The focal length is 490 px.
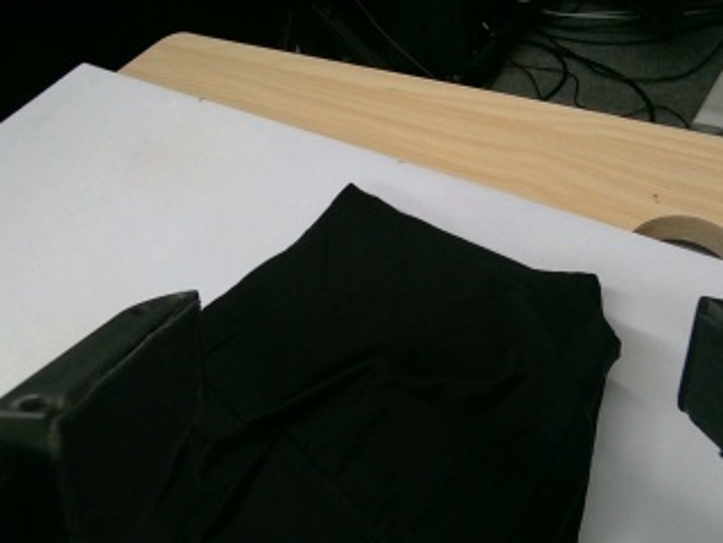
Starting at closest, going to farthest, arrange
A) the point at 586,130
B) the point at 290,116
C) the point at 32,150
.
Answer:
the point at 586,130 → the point at 290,116 → the point at 32,150

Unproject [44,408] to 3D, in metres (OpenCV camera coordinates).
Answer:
(-0.032, 0.014, 0.052)

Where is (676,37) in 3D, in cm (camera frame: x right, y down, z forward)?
(85.5, -63.5, 127.0)

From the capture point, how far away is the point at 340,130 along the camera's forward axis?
0.355 m

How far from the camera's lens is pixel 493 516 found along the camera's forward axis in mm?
142

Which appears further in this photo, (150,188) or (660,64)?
(660,64)

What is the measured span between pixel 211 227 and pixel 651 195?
24.3 centimetres

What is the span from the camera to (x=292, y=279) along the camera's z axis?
0.237 meters

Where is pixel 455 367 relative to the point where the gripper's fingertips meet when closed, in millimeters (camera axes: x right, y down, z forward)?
(18, 28, 64)

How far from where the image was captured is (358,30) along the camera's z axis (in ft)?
4.454

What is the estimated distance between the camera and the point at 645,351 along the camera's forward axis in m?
0.176

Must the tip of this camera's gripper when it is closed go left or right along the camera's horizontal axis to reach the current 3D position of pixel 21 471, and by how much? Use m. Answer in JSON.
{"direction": "left", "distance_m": 0.050}

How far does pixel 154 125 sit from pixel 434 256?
0.278 m

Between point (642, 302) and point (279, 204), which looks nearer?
point (642, 302)

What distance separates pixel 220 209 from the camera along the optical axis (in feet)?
0.997

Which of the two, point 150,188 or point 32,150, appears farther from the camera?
point 32,150

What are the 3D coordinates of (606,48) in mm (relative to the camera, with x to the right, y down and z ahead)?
(689, -626, 1332)

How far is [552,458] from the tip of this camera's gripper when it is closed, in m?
0.073

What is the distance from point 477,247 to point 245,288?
0.110m

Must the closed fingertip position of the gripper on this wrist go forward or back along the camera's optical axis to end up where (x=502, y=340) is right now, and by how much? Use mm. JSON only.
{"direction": "forward", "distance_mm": 60}

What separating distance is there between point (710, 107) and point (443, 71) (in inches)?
26.15

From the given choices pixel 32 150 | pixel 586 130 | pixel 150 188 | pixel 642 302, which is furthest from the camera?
pixel 32 150

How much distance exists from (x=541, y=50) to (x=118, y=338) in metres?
1.600

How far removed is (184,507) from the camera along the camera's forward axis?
0.185 metres

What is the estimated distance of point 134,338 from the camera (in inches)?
2.61

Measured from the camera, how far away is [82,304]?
0.288m

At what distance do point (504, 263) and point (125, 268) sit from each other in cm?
21.8
